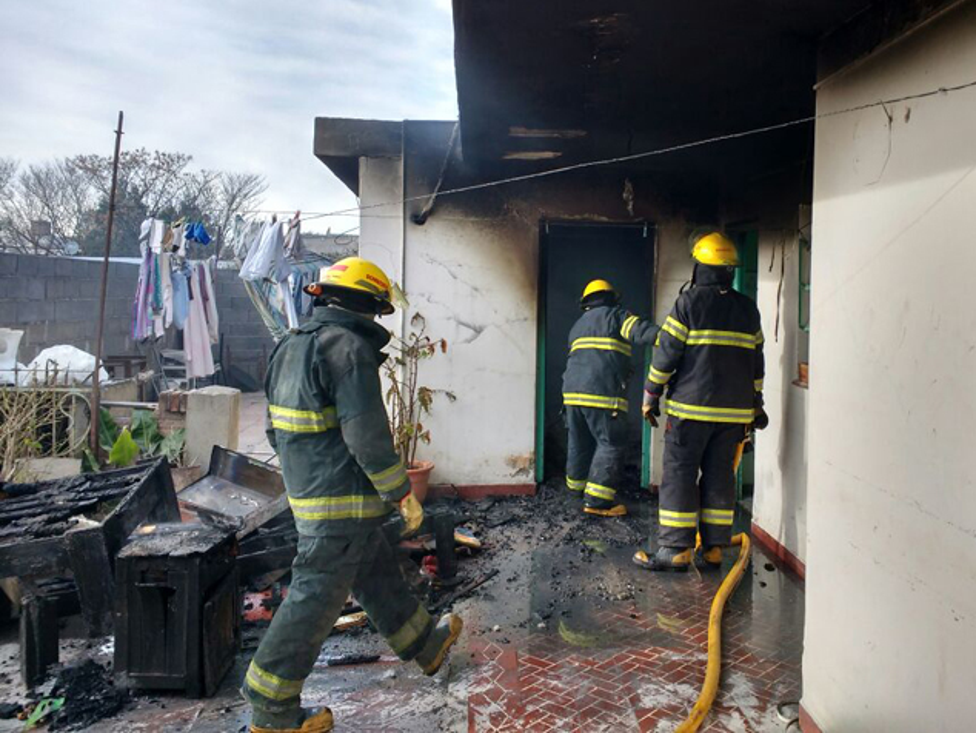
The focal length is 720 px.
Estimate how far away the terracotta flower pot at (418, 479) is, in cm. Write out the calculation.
Edges: (428, 461), (419, 502)
Real size ≈ 36.7 cm
Size in the image = √((428 - 419)² + (502 - 461)²) = 42 px
Depth = focal length × real size / size in the image = 720 × 36.7 / 42 = 629.1 cm
